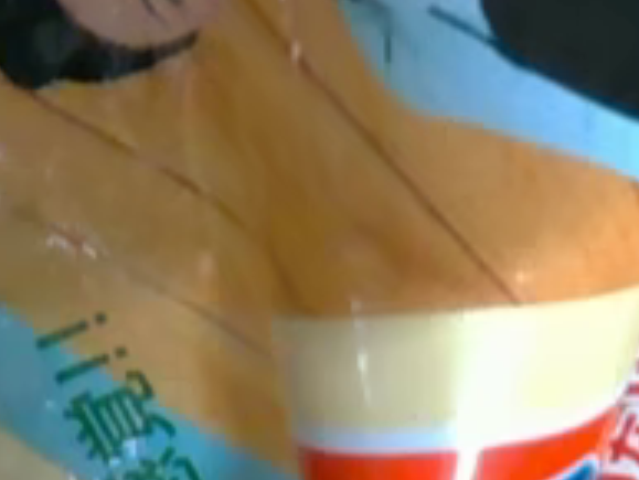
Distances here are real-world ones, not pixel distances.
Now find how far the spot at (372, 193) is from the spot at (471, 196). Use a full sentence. The spot at (372, 193) lies at a distance from the spot at (471, 196) of about 0.7 cm.
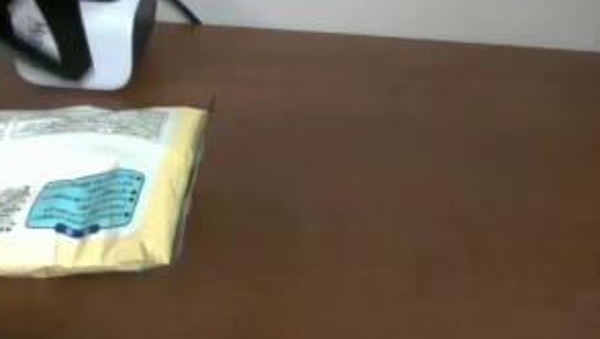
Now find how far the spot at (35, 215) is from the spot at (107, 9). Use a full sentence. The spot at (35, 215) lies at a distance from the spot at (107, 9) of about 19.9 cm.
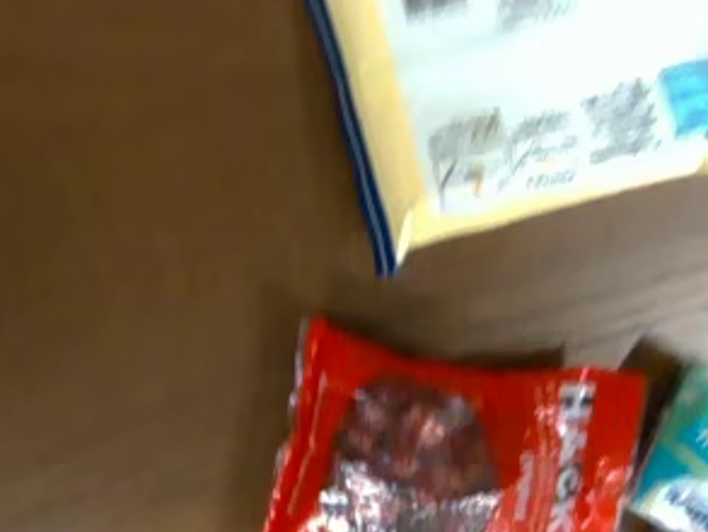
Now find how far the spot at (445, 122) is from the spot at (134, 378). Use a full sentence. The spot at (445, 122) lies at a distance from the spot at (134, 378) of about 17.1 cm.
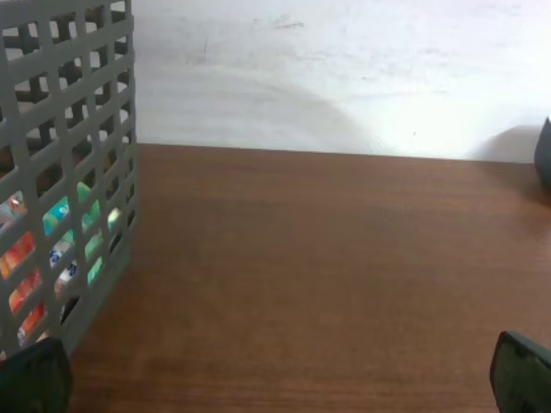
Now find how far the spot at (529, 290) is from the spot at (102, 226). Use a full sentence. The spot at (529, 290) lies at a distance from the spot at (102, 226) of about 35.2 cm.
